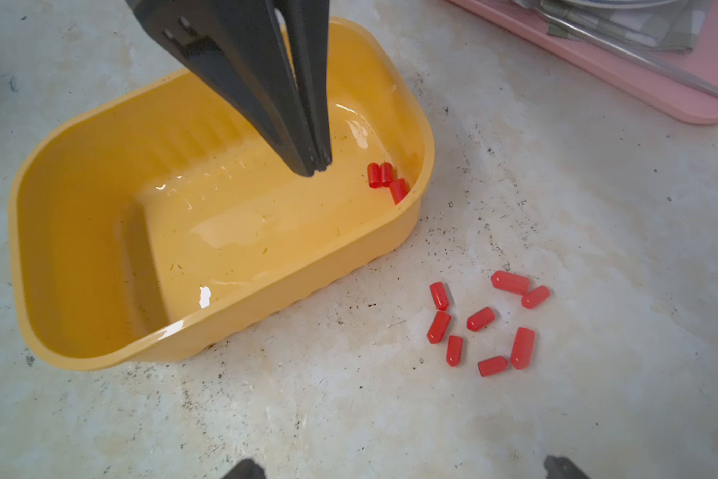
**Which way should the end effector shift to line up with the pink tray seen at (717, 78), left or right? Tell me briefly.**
Right, I think.

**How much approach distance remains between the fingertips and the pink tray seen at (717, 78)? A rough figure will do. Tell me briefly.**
Approximately 24 cm.

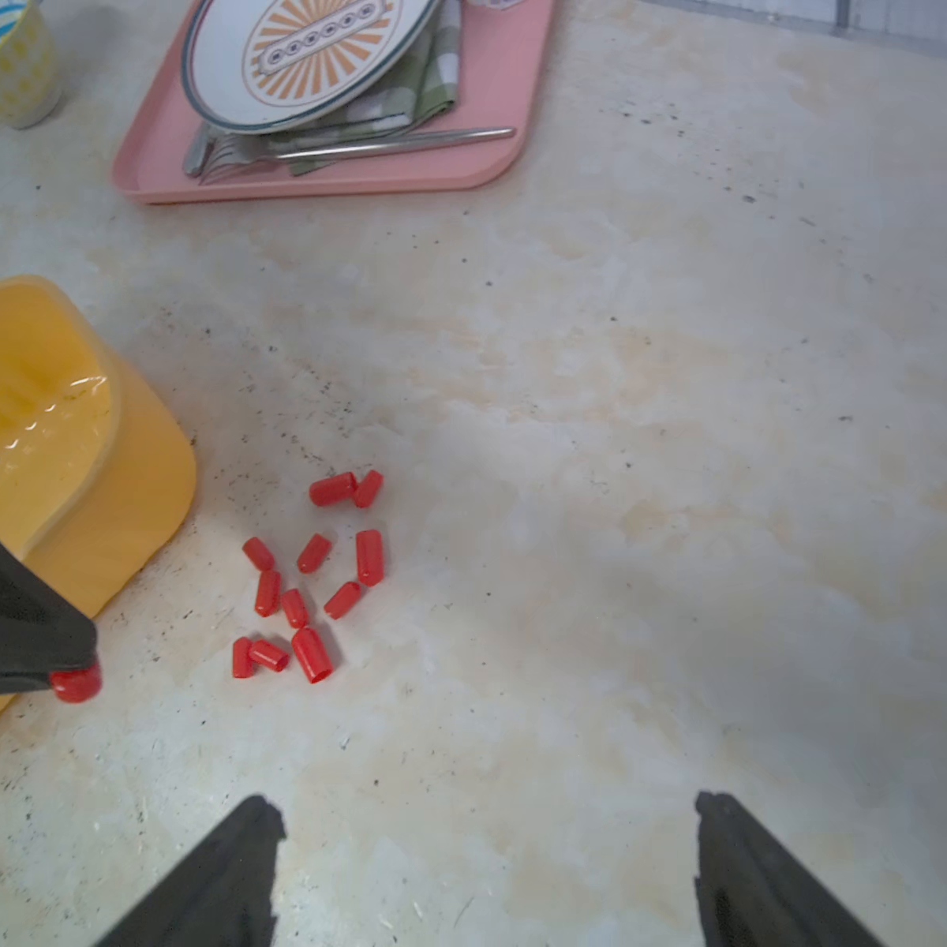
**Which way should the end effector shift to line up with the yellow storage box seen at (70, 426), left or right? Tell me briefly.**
Left, I think.

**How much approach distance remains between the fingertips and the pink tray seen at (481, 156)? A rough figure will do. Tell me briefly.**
Approximately 30 cm.

